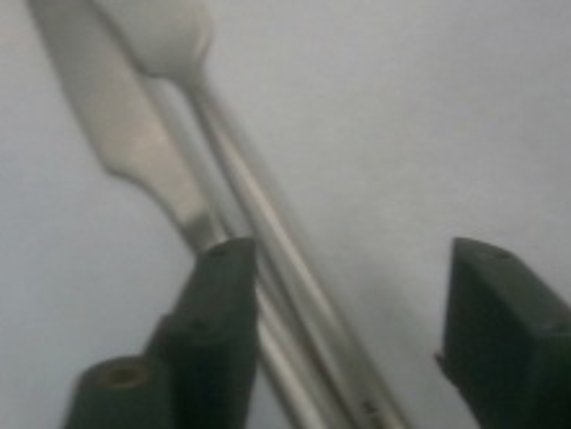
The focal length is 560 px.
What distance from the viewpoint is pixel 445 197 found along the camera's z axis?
141mm

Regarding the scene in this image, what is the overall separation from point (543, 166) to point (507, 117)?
15 millimetres

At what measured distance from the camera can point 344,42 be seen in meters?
0.15

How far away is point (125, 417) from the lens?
0.199ft

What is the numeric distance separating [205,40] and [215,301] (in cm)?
9.3

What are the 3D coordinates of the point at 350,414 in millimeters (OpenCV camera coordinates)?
(16, 49, 135)

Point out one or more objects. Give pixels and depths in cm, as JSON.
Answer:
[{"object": "fork", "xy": [182, 40], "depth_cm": 15.2}]

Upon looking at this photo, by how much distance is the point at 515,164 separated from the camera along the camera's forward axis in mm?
141

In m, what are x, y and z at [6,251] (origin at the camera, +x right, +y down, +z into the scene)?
(-0.073, 0.010, 0.148)

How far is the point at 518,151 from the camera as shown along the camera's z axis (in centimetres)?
14.1

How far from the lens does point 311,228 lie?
5.61 inches

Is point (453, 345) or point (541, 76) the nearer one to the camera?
point (453, 345)

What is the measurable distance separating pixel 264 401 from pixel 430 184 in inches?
2.69

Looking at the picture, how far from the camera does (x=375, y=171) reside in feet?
0.47

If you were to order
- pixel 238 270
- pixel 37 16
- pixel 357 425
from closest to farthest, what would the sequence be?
pixel 238 270 → pixel 357 425 → pixel 37 16

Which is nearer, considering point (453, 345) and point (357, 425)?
point (453, 345)

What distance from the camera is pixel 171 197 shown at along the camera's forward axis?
5.77 inches

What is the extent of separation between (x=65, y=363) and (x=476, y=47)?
5.22 inches
